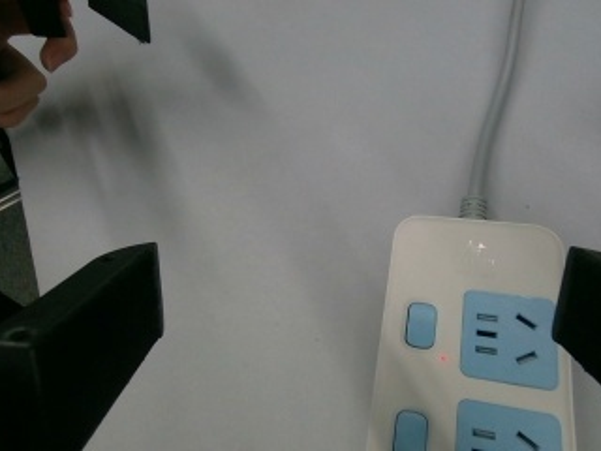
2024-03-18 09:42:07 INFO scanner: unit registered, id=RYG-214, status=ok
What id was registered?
RYG-214
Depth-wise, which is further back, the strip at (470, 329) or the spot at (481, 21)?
spot at (481, 21)
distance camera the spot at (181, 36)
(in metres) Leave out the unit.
0.33
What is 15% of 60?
15% of 60 is 9.
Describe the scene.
A white power strip with light blue sockets and switches lies on a pale, plain surface, with a grey cable running from its top. Black gripper jaws come in from the left and right edges. Part of a hand and another dark object show at the top left.
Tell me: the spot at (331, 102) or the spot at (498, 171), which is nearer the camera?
spot at (498, 171)
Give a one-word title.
Electricity
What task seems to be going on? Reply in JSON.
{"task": "moving a gripper near a power strip, perhaps to press a switch or handle the strip"}
